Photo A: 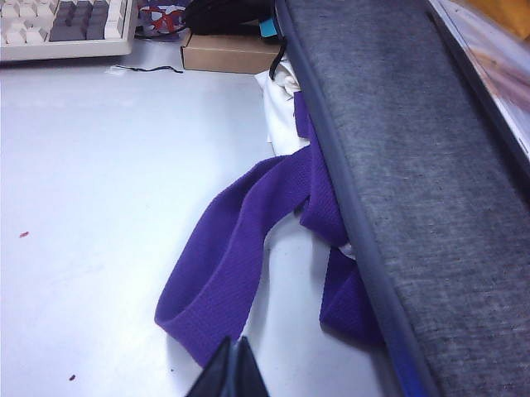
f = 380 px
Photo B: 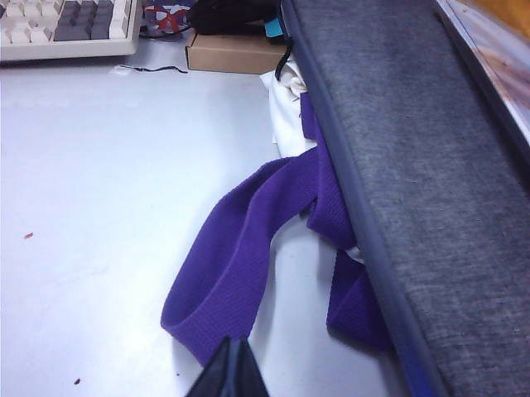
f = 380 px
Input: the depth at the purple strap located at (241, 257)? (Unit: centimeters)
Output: 21.2
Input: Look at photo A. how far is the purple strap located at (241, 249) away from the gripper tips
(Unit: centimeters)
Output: 12.4
